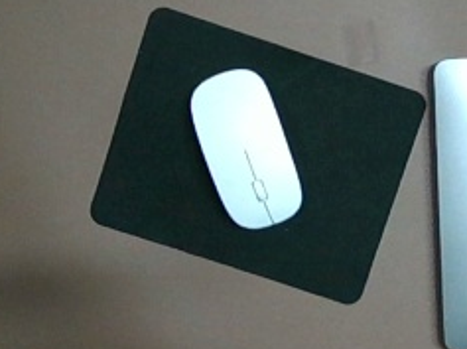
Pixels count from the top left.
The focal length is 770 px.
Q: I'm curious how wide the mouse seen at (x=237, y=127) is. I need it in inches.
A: 2.2 inches.
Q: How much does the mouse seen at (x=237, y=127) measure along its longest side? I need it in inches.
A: 4.4 inches.
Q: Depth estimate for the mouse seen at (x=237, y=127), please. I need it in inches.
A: 20.7 inches.
